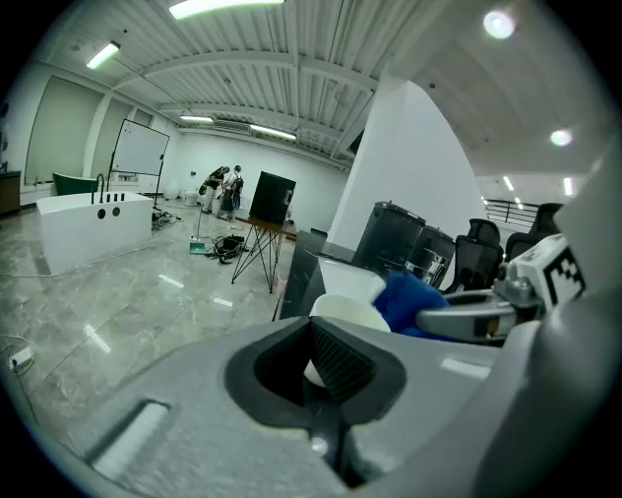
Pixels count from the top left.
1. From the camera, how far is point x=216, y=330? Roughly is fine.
1.0 metres.
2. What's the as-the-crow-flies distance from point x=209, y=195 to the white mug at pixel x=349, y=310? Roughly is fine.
roughly 4.8 metres
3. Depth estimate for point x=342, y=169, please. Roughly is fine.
Roughly 4.2 metres.
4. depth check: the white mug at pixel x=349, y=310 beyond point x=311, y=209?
No.
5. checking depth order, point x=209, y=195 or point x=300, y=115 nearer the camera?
Point x=300, y=115, I think.
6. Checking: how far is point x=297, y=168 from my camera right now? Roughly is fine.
Estimated at 4.2 metres.
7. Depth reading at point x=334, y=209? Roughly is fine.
Looks like 4.5 metres.
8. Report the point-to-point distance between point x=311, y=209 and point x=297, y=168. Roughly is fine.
Just about 1.3 metres.
